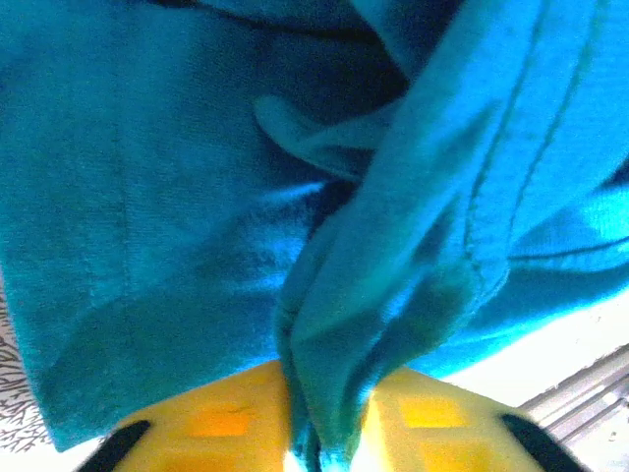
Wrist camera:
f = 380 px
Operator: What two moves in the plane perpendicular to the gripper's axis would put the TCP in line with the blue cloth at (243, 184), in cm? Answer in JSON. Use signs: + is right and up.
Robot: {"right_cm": -1.8, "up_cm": 4.5}
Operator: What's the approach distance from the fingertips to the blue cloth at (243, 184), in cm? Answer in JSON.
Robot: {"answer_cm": 1.2}
